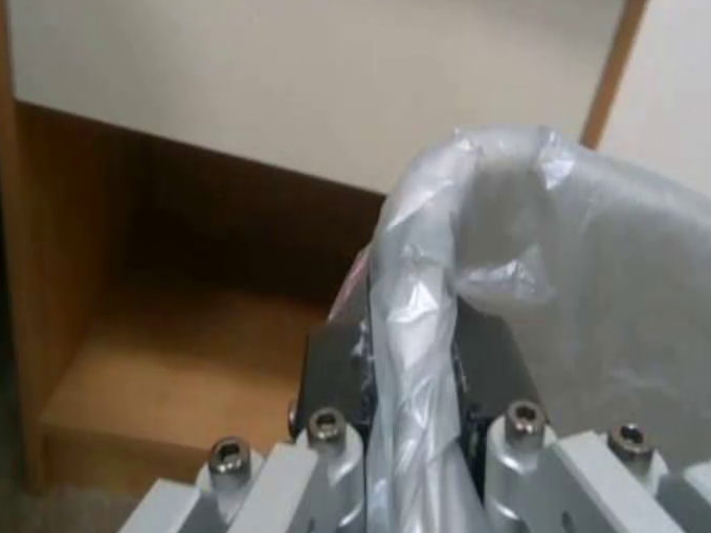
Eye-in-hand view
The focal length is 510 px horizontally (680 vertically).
Which of the crinkled garbage bag seen at (509,204) and the spot at (108,430) is at the greater distance from the camera?
Answer: the spot at (108,430)
What is the distance between the camera and the spot at (402,389)? (Unit: centimeters) Roughly is fine.
Answer: Around 11 cm.
In this image, is the spot at (350,56) over 80 cm away from the camera? Return a boolean.
Answer: false
Please tell me whether the spot at (417,320) or the spot at (232,126) is farther from the camera.
Answer: The spot at (232,126) is deeper.
Could you tell me how far apart the crinkled garbage bag seen at (509,204) and the spot at (345,473) really are? (Unit: centimeters) Roughly is fine.
Answer: 9 cm
depth of the spot at (345,473)
(Unit: centimeters) Roughly is fine.
Answer: The spot at (345,473) sits about 10 cm away.
